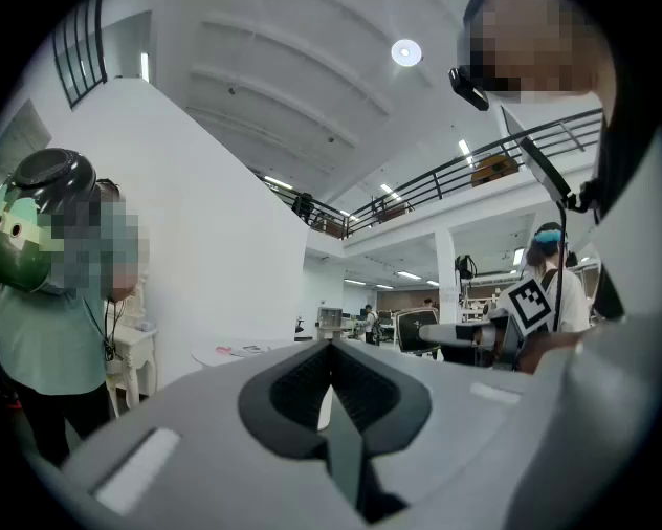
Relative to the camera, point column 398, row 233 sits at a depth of 9 feet.
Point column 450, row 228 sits 7 feet from the camera.
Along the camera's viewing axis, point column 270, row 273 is 5 feet out.
